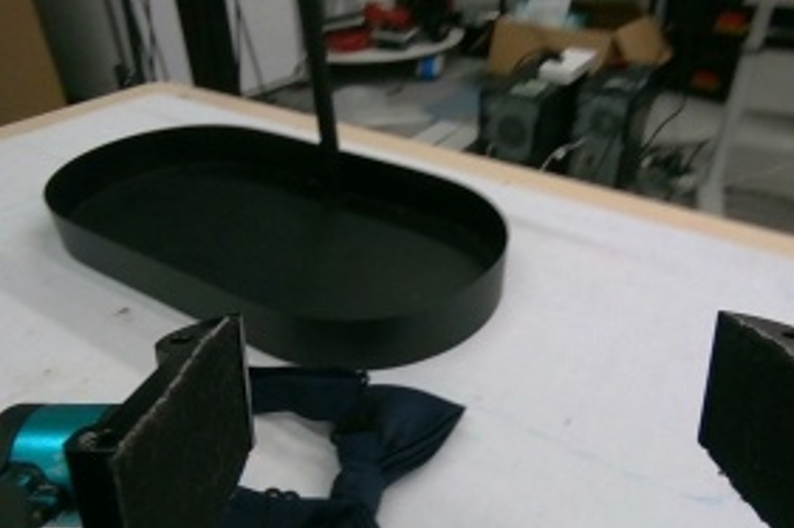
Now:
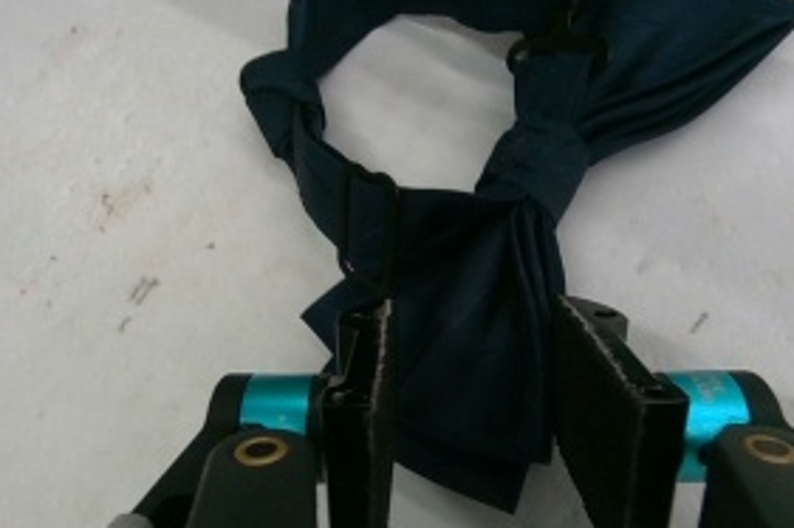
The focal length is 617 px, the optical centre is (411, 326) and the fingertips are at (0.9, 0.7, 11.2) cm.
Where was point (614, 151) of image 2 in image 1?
[394, 479]
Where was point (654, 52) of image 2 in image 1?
[402, 430]
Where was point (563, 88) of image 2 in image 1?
[367, 448]
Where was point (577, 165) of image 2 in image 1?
[380, 486]
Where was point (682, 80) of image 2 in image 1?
[417, 442]
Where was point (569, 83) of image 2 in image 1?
[369, 445]
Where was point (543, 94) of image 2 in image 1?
[357, 452]
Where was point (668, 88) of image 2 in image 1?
[412, 446]
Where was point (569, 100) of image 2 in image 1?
[370, 453]
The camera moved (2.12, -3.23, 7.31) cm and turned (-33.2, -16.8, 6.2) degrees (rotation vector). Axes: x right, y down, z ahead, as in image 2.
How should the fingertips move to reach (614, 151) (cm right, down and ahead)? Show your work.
Match in image 1: (394, 479)
Lens distortion: too large to triangulate
Estimated depth ~ 12.2 cm
Right of the camera = (x - centre x) * depth / focal length = (614 - 411) * 12.2 / 617 = 4.0 cm
Down from the camera = (y - centre y) * depth / focal length = (151 - 326) * 12.2 / 617 = -3.5 cm
From the fingertips = (right, down, depth) - fingertips = (4.0, -3.5, 12.2) - (0.9, 0.7, 11.2) = (3.1, -4.2, 1.0) cm
Would closing now pinch that exact spot? no
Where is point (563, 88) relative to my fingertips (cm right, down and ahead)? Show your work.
Match in image 1: (367, 448)
Lens distortion: too large to triangulate
Estimated depth ~ 10.4 cm
Right of the camera = (x - centre x) * depth / focal length = (563 - 411) * 10.4 / 617 = 2.6 cm
Down from the camera = (y - centre y) * depth / focal length = (88 - 326) * 10.4 / 617 = -4.0 cm
From the fingertips = (right, down, depth) - fingertips = (2.6, -4.0, 10.4) - (0.9, 0.7, 11.2) = (1.7, -4.7, -0.8) cm
Would closing now pinch that exact spot? no
